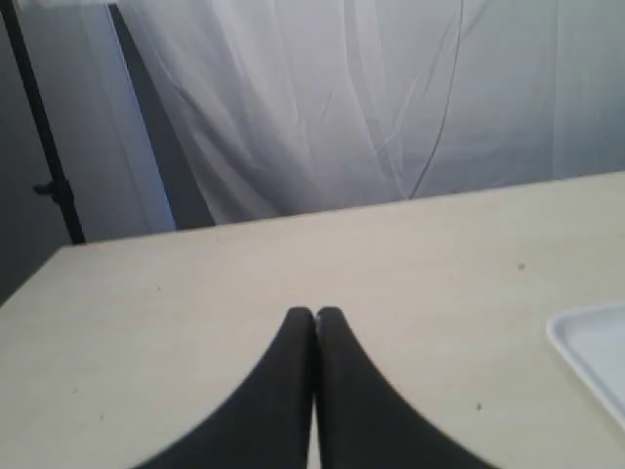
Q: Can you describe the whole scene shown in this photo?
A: A pale tabletop with a few small dark marks fills most of the view, and dark gripper fingers reach in from the bottom edge. A pale, wrinkled sheet hangs behind the table, with a dark pole on the left. Part of a white, raised-rim object shows at the right edge.
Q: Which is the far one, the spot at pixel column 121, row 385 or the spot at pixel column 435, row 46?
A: That's the spot at pixel column 435, row 46.
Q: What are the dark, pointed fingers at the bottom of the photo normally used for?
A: They are used for gripping and picking up objects.
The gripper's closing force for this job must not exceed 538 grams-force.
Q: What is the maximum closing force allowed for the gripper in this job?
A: The maximum closing force is 538 grams-force.
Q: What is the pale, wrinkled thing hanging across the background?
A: It is a hanging sheet or curtain.
